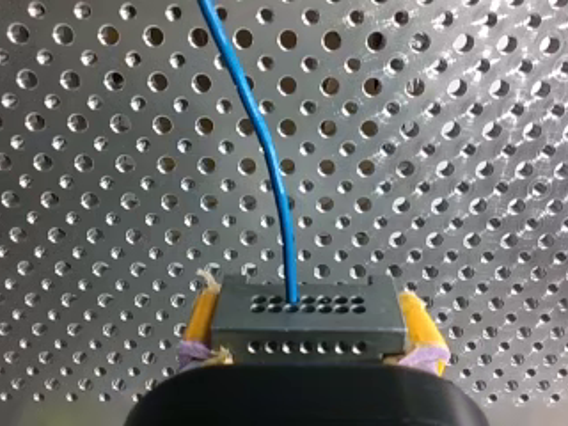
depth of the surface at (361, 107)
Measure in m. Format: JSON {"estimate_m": 0.257}
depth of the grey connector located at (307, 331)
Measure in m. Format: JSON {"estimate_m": 0.118}
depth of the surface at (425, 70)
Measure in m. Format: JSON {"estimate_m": 0.250}
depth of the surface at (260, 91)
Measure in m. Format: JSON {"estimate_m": 0.255}
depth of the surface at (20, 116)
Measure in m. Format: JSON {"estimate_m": 0.261}
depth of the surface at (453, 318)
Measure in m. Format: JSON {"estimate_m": 0.306}
